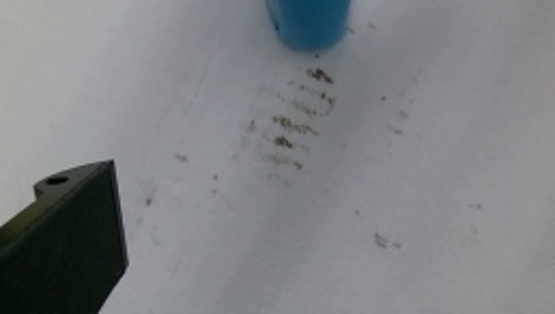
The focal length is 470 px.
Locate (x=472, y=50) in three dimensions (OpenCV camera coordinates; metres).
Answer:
(0.117, -0.064, 0.275)

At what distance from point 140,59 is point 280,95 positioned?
0.288ft

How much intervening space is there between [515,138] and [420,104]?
0.194ft

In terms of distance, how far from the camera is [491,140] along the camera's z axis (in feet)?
0.881

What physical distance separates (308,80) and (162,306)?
0.157 meters

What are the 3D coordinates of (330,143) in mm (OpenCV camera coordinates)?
(31, -8, 275)

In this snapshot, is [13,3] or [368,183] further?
[13,3]

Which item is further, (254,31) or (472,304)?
(254,31)

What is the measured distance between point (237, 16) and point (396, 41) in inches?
3.84

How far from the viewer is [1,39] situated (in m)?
0.296

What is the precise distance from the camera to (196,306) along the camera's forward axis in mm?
270

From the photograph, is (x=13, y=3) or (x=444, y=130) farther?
(x=13, y=3)

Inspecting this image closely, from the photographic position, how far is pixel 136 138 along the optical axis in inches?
11.14

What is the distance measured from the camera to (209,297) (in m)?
0.270

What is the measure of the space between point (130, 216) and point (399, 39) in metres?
0.191

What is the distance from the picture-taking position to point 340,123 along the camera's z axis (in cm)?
27.6

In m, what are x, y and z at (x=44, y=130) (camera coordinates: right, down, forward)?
(-0.139, -0.016, 0.287)

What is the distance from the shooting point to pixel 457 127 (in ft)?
0.888

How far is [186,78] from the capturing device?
285 millimetres

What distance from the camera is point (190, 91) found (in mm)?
284
